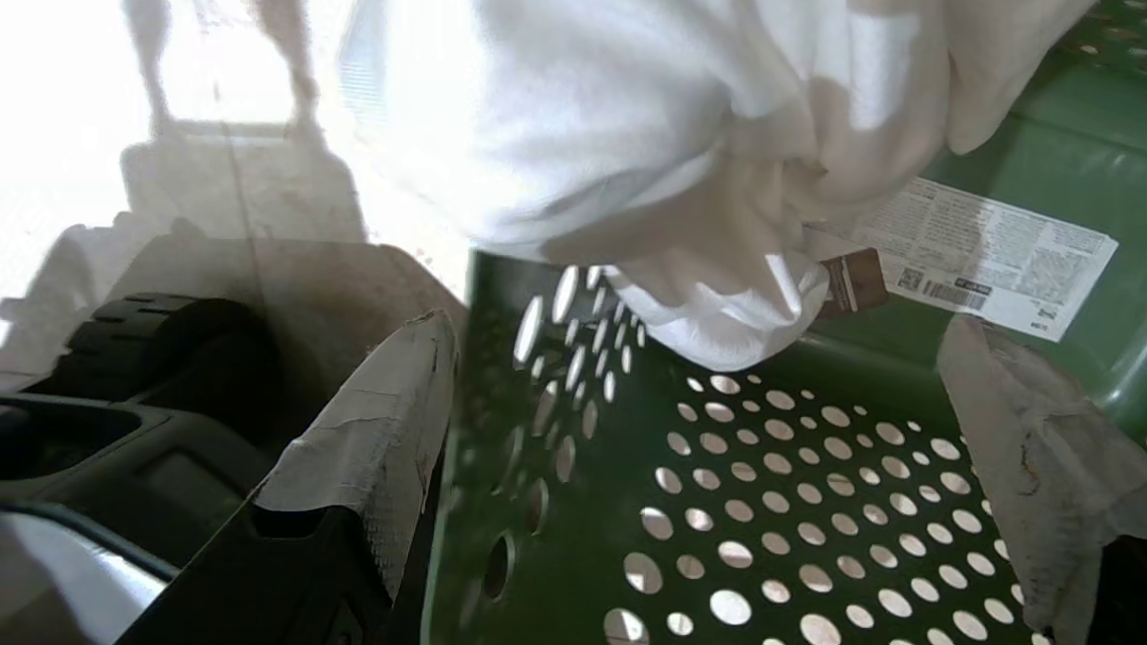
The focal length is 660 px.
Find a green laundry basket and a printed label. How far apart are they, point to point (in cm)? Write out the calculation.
Green laundry basket: at (807, 563), depth ≈ 29.7 cm
Printed label: at (989, 258), depth ≈ 38.3 cm
Difference across the image ≈ 19.8 cm
Depth difference = 38.3 − 29.7 = 8.6 cm
Distance = √(difference across the image² + depth difference²) = √(19.8² + 8.6²) = 21.6 cm
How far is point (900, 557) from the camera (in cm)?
31.2
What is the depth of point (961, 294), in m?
0.394
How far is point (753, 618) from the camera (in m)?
0.267
